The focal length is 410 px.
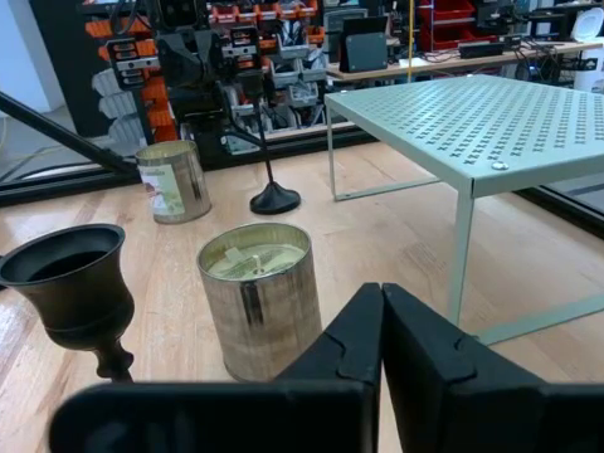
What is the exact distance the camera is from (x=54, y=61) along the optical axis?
11.221 feet

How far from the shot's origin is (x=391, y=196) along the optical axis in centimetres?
52.4

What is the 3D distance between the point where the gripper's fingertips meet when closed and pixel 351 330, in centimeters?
3.3

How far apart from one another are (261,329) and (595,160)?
223 mm

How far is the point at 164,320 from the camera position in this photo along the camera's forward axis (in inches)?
14.05

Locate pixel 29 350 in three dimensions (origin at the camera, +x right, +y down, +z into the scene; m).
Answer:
(-0.219, 0.100, 0.346)

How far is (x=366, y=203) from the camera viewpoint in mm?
517

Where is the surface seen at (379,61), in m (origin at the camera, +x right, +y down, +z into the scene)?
(0.426, -0.905, 2.211)

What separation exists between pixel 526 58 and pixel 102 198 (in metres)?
2.530

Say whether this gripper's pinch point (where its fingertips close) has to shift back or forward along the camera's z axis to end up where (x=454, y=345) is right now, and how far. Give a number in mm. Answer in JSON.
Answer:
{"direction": "back", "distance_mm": 40}

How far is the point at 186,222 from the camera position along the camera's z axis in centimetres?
53.4

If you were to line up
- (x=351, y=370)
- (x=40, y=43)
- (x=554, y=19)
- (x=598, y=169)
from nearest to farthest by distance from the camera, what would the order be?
(x=351, y=370), (x=598, y=169), (x=554, y=19), (x=40, y=43)

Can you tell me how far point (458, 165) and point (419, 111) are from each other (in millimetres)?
148

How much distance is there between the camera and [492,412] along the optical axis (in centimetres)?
4.2

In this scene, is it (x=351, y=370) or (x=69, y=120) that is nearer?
(x=351, y=370)

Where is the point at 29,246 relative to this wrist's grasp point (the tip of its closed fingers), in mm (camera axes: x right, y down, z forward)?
(-100, -14, 19)

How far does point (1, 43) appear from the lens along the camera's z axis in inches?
142.46

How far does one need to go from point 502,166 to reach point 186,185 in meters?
0.392

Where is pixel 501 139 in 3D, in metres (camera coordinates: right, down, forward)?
(0.129, -0.056, 0.253)

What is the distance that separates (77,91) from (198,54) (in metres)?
3.591

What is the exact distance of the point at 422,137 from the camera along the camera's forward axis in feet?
0.918

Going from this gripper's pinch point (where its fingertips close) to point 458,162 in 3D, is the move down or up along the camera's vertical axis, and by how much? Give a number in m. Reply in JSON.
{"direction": "up", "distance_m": 0.056}

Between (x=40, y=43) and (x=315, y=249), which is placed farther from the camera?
(x=40, y=43)

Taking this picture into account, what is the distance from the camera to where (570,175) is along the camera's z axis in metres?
0.220

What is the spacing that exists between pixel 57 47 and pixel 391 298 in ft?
13.340

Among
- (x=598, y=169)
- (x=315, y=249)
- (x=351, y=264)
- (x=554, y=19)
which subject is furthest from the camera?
(x=554, y=19)

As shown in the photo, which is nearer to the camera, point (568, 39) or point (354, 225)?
point (354, 225)
